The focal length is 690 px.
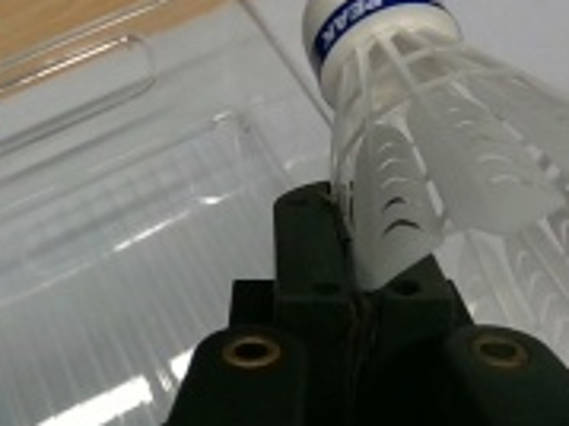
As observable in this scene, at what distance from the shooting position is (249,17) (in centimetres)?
34.6

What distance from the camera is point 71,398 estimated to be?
0.837 ft

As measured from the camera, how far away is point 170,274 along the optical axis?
0.279 m

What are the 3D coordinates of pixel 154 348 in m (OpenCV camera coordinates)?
(-0.050, 0.052, 0.264)

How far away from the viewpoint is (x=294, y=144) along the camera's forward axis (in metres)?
0.308

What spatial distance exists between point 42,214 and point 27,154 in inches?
1.33

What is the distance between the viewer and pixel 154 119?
0.316 meters

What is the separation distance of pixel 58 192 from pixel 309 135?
11.3 cm

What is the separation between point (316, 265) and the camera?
9.0cm

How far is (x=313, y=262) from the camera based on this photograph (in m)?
0.091

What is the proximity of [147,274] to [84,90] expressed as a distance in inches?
4.06

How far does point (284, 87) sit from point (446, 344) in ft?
0.843

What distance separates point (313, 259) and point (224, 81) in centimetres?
24.6

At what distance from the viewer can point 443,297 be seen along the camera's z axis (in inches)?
3.33

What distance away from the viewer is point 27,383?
0.848 feet

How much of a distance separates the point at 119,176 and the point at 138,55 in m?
0.069

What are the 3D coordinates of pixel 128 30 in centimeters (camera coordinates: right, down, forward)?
(-7.9, -9.3, 34.9)

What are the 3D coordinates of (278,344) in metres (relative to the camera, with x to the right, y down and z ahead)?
(-0.001, 0.014, 0.075)
